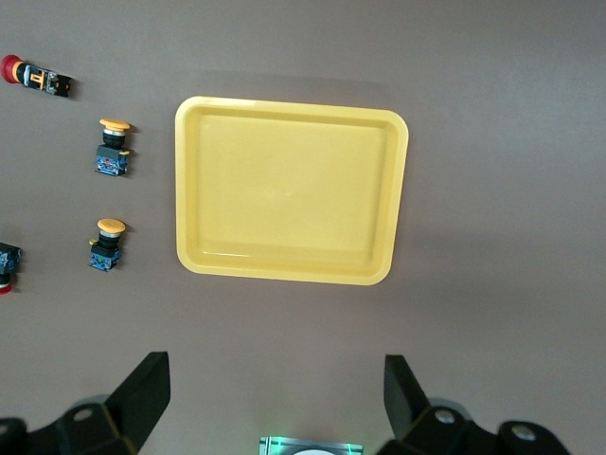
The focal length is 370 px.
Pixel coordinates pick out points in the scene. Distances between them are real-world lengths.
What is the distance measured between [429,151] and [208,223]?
358 millimetres

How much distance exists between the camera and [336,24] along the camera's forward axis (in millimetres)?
510

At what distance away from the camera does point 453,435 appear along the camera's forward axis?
3.80 inches

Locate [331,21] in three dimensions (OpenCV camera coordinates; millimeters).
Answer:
(37, -290, 509)

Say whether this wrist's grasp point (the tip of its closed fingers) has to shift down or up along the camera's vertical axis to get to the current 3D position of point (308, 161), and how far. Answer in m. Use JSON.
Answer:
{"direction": "up", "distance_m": 0.162}

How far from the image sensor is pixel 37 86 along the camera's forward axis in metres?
0.52

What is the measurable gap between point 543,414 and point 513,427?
724 mm

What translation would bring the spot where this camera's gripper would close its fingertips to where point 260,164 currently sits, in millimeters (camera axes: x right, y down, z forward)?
(-57, -158, 395)

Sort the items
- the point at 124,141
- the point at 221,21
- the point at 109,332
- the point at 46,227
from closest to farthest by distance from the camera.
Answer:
the point at 221,21 < the point at 124,141 < the point at 46,227 < the point at 109,332

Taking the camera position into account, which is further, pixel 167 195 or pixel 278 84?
pixel 167 195

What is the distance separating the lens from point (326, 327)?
621 millimetres

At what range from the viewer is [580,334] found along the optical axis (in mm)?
615

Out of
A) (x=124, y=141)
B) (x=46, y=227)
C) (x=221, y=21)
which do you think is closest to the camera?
(x=221, y=21)

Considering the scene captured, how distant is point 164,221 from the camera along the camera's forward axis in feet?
1.91

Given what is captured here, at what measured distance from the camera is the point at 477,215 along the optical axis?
1.873 ft

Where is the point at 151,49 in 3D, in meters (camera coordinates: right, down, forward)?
(-0.220, -0.257, 0.522)

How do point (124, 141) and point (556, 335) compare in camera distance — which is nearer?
point (124, 141)

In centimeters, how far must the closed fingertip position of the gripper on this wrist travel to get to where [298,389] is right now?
53.7

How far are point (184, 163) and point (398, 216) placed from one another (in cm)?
33.3

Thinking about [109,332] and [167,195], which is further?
[109,332]

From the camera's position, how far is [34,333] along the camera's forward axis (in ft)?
2.08

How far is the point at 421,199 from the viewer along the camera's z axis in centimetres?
56.7

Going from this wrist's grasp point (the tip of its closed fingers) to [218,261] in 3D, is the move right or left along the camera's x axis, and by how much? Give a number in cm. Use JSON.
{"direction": "left", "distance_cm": 12.8}

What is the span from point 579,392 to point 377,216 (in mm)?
487

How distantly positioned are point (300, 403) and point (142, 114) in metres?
0.55

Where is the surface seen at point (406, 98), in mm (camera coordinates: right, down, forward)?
(148, -191, 532)

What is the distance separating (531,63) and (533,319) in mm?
404
